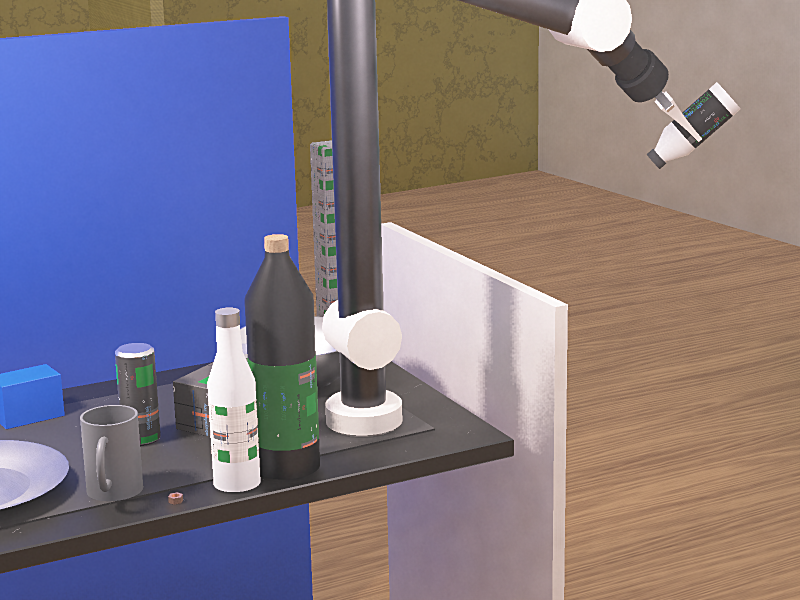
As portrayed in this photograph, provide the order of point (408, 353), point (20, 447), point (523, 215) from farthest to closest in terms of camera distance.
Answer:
point (523, 215), point (408, 353), point (20, 447)

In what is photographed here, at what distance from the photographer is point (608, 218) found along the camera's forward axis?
593.1cm

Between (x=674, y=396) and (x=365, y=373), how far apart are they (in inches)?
84.38

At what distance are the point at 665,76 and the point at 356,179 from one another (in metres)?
0.484

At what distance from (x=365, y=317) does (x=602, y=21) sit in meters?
0.510

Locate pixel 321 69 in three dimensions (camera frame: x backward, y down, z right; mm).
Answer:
(-6117, -936, -319)

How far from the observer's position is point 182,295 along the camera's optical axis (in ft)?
8.569

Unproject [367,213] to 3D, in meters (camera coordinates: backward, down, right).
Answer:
(-2.005, -0.115, -0.043)

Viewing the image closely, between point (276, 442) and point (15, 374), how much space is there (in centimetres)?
46.0

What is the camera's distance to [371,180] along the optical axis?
1.996 meters

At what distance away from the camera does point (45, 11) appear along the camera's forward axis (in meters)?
5.479

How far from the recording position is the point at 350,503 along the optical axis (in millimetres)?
3449

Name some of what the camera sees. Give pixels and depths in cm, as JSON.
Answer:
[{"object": "mug", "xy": [111, 452], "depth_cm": 187.2}, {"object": "bottle", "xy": [283, 364], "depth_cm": 189.8}]

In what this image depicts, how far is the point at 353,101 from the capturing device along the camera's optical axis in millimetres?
1957

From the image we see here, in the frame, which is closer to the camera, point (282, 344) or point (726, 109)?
point (282, 344)

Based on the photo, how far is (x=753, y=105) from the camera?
555.7 cm

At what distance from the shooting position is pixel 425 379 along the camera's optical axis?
2419 millimetres

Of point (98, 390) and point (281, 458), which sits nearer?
point (281, 458)
